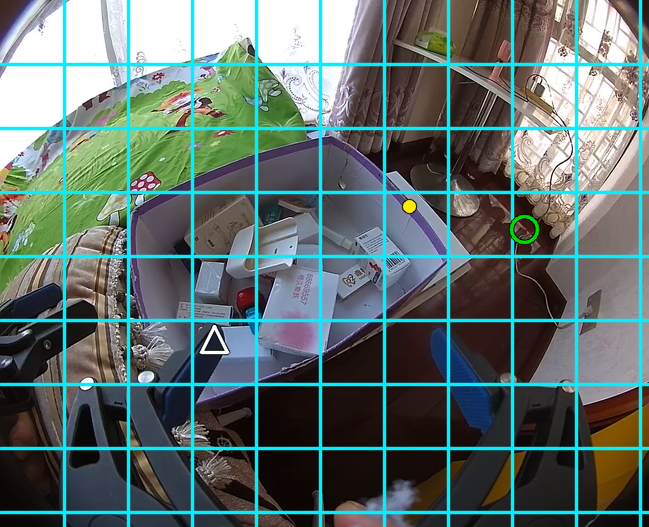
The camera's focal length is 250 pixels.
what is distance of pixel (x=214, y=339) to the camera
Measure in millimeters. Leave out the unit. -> 93
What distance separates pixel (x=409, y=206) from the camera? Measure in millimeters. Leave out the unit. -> 276
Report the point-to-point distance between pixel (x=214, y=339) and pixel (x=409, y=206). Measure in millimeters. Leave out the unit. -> 248
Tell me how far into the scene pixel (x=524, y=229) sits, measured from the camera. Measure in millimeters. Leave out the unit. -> 1184
